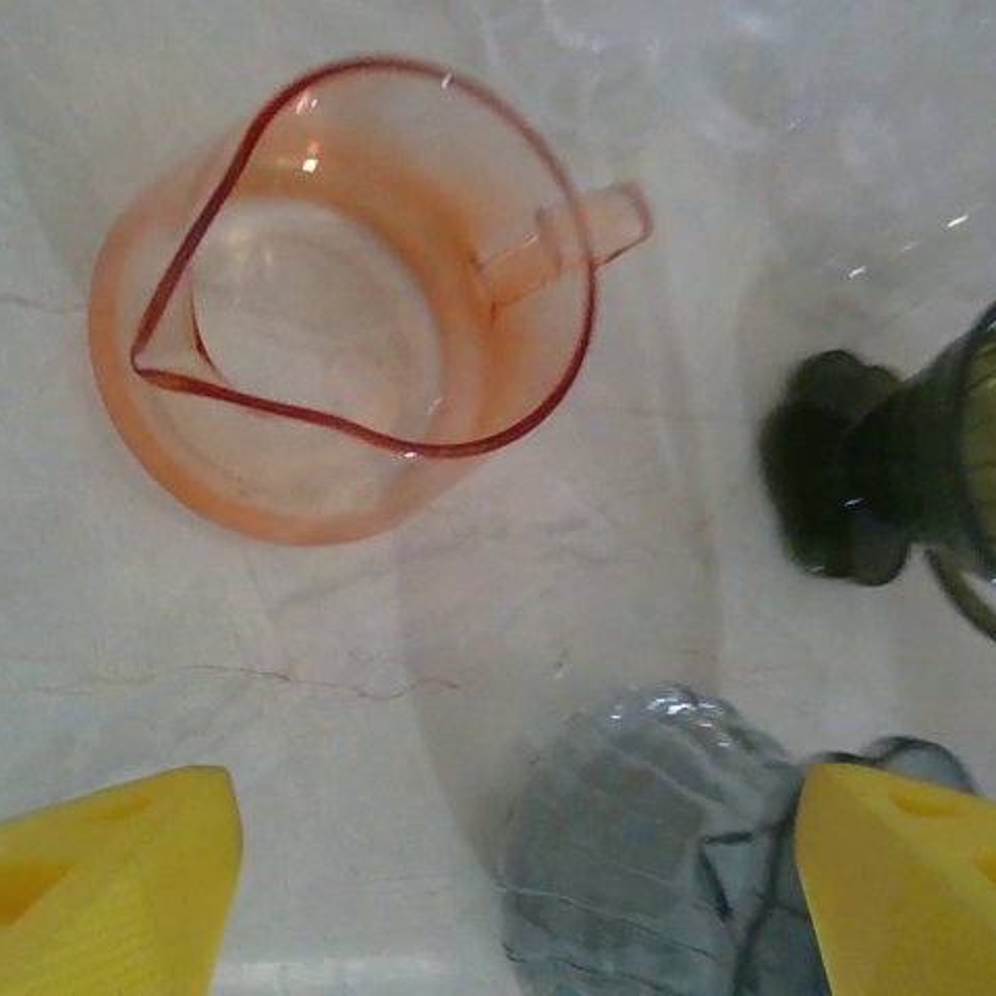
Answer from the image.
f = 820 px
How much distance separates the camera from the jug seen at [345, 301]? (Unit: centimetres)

Roughly 23.1 centimetres.

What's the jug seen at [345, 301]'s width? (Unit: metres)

Roughly 0.068 metres.

